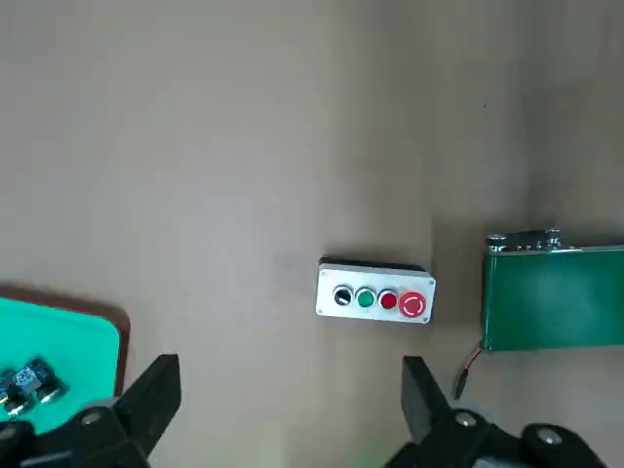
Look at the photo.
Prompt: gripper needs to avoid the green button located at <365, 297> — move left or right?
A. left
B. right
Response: A

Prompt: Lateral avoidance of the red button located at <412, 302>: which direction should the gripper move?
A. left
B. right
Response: A

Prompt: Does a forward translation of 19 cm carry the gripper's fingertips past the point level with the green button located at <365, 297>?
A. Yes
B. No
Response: B

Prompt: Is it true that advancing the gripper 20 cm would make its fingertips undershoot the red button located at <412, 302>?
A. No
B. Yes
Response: B

